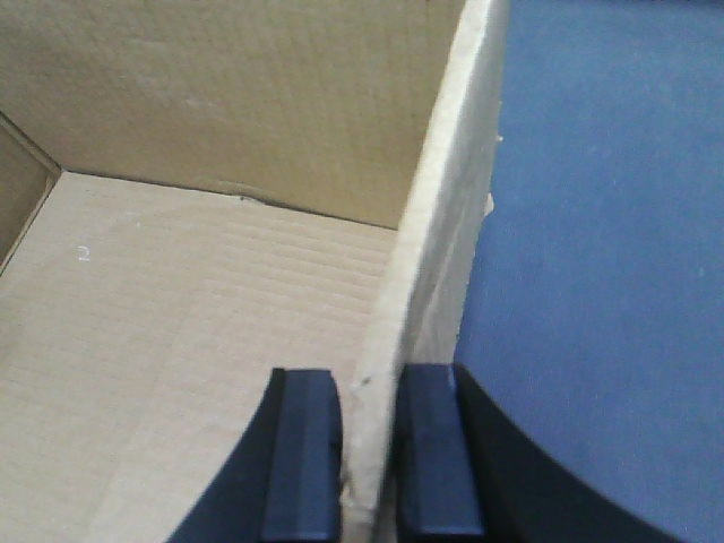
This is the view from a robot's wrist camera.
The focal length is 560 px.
Is point (41, 25) in front of point (576, 307), as seen from the camera? Write 1 for yes and 0 for no. 1
In terms of distance to the camera, which is greater: point (554, 381) or point (585, 97)? Point (585, 97).
depth from camera for point (560, 515)
(Unit: mm) 64 mm.
For this image, determine the depth of point (441, 319). (Unit: mm) 152 mm.
I need to know: is point (571, 312) over 200 mm from the camera? Write 1 for yes and 0 for no. 1
